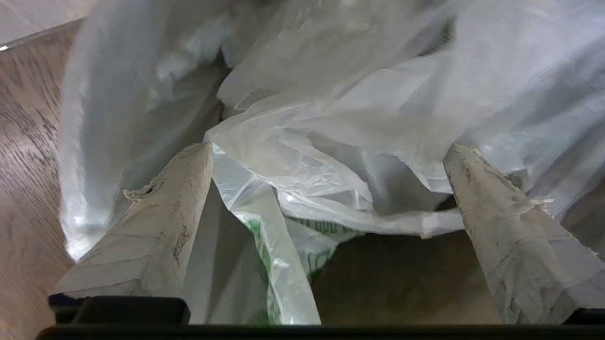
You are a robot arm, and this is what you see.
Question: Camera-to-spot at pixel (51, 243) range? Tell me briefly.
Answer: Roughly 46.2 centimeters.

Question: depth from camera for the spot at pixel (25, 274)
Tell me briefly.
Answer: Depth: 48.5 centimeters.

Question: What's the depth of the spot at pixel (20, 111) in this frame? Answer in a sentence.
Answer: The depth is 38.0 centimeters.

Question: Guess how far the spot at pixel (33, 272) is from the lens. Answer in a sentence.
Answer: Its depth is about 48.4 centimeters.

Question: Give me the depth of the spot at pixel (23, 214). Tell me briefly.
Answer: Around 44.0 centimeters.

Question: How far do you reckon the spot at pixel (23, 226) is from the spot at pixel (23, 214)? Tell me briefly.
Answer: Straight line: 2.3 centimeters.

